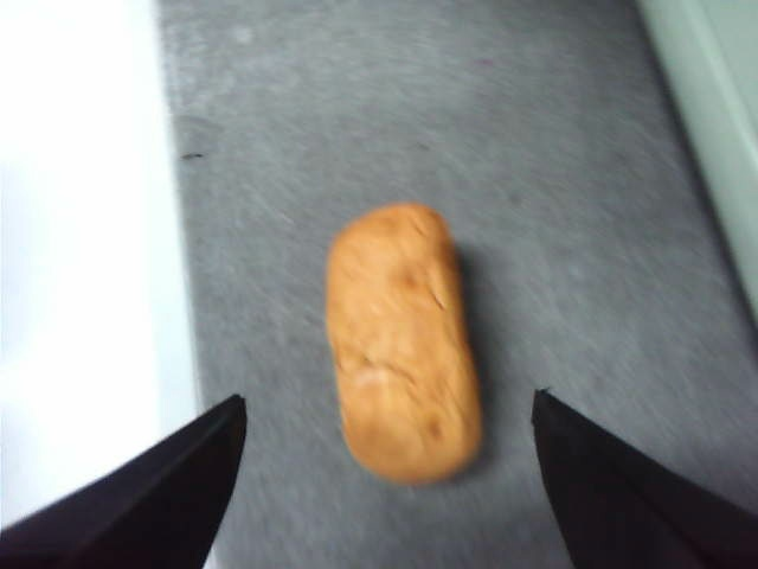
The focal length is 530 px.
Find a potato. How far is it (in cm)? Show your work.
Pixel: (404, 339)
Edges: (379, 209), (422, 483)
Size in pixels = √((422 - 379)² + (483 - 209)²) = 277 px
Physical size ≈ 9.4 cm
Distance = focal length · physical size / size in pixels = 530 · 9.4 / 277 = 18.0 cm
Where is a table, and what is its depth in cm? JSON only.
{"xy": [569, 153], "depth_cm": 23.9}
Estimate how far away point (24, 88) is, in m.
0.255
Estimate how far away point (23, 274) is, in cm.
22.9
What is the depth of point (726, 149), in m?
0.189
